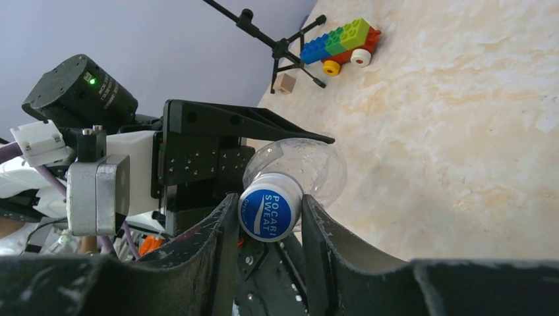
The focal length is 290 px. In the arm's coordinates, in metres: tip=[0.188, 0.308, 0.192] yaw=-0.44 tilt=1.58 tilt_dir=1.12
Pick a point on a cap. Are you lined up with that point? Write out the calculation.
Cap: pixel (272, 195)
Spot straight below the gripper: (442, 273)
Error right in the image ≈ 0.012 m, ignoring height (the point only appears left of the landing spot because of the viewpoint)
Error up in the image ≈ -0.007 m, ignoring height (the point only appears above the landing spot because of the viewpoint)
Image right, in the arm's axes = (cos(yaw), sin(yaw)) = (cos(-0.44), sin(-0.44)) = (0.905, -0.426)
Image up, in the arm's axes = (-sin(yaw), cos(yaw)) = (0.426, 0.905)
Move = error right × image right + error up × image up = 0.012 × (0.905, -0.426) + (-0.007) × (0.426, 0.905) = (0.008, -0.011) m
Goal = tip + move = (0.188, 0.308) + (0.008, -0.011) = (0.196, 0.297) m
Length of the move = √(0.008² + (-0.011)²) = 0.014 m
Lined up (within 0.02 m)? 0.014 < 0.02, so yes
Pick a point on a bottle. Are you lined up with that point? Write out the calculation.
Bottle: pixel (296, 167)
Spot straight below the gripper: (442, 273)
Error right in the image ≈ -0.006 m
Error up in the image ≈ 0.038 m
Image right, in the arm's axes = (cos(yaw), sin(yaw)) = (cos(-0.44), sin(-0.44)) = (0.905, -0.426)
Image up, in the arm's axes = (-sin(yaw), cos(yaw)) = (0.426, 0.905)
Move = error right × image right + error up × image up = -0.006 × (0.905, -0.426) + 0.038 × (0.426, 0.905) = (0.011, 0.037) m
Goal = tip + move = (0.188, 0.308) + (0.011, 0.037) = (0.199, 0.345) m
Length of the move = √(0.011² + 0.037²) = 0.039 m
Lined up (within 0.02 m)? 0.039 ≥ 0.02, so no
